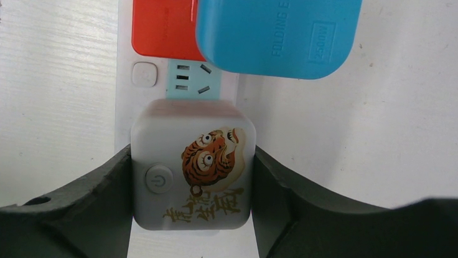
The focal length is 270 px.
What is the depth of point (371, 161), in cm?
21.5
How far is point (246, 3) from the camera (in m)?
0.088
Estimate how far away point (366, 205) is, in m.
0.069
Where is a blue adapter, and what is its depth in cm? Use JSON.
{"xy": [278, 13], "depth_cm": 8.9}
